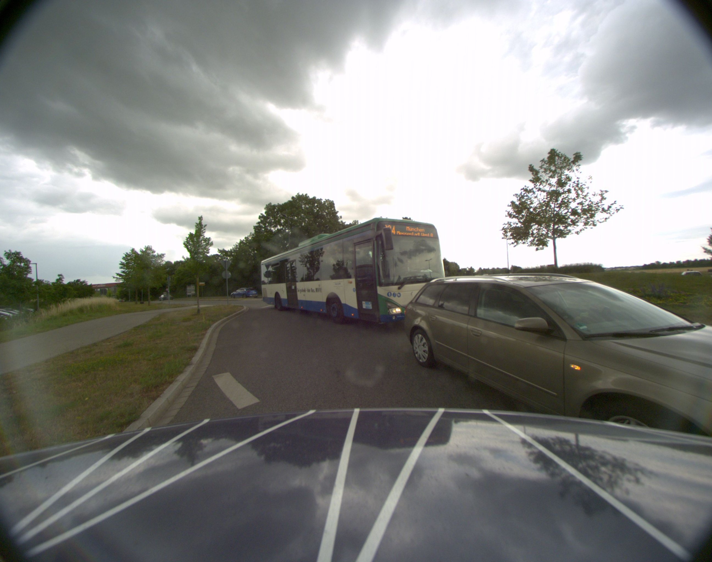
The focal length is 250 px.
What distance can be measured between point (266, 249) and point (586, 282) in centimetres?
3953

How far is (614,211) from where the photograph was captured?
508 inches

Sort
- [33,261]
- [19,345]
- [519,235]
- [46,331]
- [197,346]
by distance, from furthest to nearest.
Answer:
[33,261] → [519,235] → [46,331] → [19,345] → [197,346]

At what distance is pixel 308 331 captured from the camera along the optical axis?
807 cm

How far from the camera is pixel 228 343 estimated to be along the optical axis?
7.12 m

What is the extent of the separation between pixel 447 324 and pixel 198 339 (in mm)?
7303

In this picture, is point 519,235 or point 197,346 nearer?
point 197,346

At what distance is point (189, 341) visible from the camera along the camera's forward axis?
6992 millimetres

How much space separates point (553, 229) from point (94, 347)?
71.4 feet

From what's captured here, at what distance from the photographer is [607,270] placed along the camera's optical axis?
46.8ft

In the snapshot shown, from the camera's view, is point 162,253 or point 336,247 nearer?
point 336,247

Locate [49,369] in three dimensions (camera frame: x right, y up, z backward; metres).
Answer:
(-6.36, -1.78, -5.17)

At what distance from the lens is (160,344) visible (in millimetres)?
6999

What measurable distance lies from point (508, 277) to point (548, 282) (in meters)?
3.74

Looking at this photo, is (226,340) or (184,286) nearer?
(226,340)

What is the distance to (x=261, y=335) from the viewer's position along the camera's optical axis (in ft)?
26.0

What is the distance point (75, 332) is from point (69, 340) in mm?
2438

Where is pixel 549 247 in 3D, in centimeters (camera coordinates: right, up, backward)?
(1132, 214, -1473)

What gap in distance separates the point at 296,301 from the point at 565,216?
14529 mm

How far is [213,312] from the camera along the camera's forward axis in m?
15.3

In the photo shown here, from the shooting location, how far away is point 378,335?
6997 millimetres

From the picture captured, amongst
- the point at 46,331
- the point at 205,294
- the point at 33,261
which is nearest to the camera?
the point at 46,331

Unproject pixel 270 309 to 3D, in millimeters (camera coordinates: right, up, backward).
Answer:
(-5475, -1628, -15798)
